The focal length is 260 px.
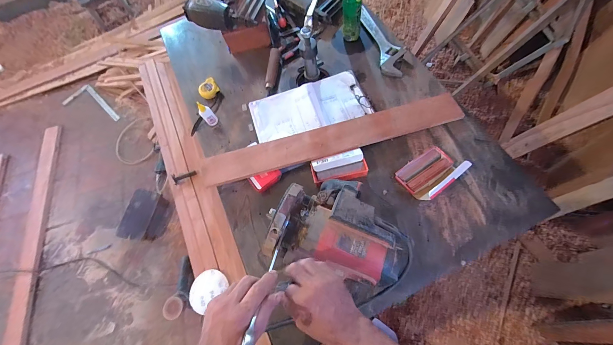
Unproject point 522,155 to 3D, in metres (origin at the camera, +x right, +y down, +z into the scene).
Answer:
(0.995, -0.076, 1.201)

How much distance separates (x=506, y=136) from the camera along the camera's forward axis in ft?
4.173

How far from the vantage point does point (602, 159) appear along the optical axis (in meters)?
1.019

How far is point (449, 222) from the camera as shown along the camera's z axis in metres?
0.582

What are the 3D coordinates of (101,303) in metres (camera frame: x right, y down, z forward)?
(-1.091, 0.694, 1.384)

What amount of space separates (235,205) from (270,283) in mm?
309

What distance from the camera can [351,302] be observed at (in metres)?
0.406

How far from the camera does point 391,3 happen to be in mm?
1768

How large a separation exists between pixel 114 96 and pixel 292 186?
2123 millimetres

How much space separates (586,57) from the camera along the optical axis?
110.1 cm

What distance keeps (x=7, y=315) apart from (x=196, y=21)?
1906 millimetres

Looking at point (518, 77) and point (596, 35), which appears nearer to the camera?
point (596, 35)

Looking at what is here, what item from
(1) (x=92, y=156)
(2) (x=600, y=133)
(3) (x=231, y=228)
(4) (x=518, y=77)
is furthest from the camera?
(1) (x=92, y=156)

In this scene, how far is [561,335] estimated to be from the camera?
1.023 meters

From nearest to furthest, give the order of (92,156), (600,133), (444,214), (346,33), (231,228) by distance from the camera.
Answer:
(444,214) < (231,228) < (346,33) < (600,133) < (92,156)

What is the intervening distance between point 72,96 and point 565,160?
3.147 metres

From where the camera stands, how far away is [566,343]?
993mm

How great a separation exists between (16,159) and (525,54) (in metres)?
3.124

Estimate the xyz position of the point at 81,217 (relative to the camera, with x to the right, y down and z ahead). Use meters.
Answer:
(-1.395, 0.281, 1.613)

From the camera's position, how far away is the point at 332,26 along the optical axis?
853 mm

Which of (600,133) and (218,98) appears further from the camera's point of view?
(600,133)

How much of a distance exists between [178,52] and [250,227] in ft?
2.281

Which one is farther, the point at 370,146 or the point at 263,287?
the point at 370,146
